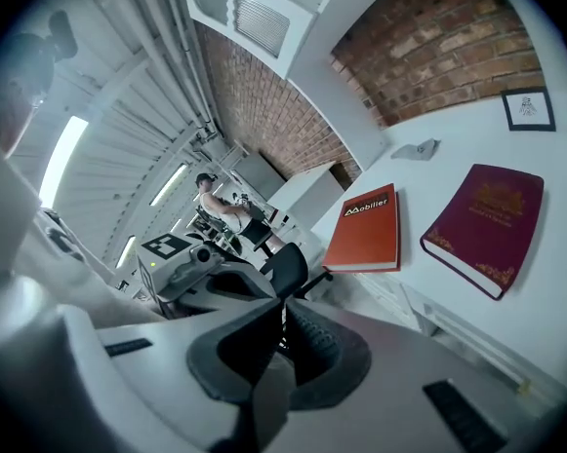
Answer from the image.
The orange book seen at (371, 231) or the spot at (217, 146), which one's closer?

Should be the orange book seen at (371, 231).

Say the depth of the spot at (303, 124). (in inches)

42 inches.

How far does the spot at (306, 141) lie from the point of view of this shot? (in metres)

About 1.25 metres from the camera.

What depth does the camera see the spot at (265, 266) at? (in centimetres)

It's about 128 centimetres away.

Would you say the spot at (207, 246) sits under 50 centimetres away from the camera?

Yes.

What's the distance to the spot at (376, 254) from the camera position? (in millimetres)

About 256 millimetres from the camera.

